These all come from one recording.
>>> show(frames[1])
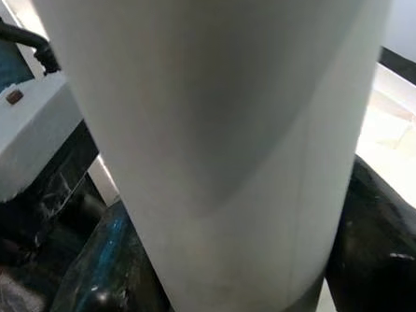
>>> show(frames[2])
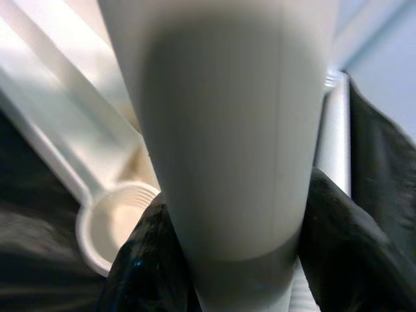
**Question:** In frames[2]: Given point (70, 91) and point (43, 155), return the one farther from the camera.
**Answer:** point (70, 91)

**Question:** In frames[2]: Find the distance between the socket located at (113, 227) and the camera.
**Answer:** The socket located at (113, 227) sits about 20.4 centimeters away.

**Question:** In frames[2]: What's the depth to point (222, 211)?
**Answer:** Point (222, 211) sits about 5.4 centimeters away.

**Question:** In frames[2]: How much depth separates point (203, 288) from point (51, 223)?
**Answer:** About 12.4 centimeters.

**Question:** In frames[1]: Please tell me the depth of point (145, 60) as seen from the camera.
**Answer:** Close to 4.5 centimeters.

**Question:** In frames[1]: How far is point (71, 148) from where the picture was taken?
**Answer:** Maybe 10.0 centimeters.

